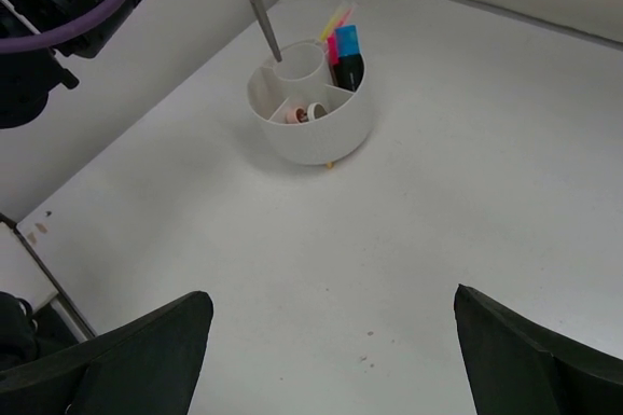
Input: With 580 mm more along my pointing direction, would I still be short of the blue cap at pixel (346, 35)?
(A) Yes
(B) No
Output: (B)
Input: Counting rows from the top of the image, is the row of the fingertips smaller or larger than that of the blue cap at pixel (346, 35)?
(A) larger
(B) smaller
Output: (A)
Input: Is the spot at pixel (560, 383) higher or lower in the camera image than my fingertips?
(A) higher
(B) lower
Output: (B)
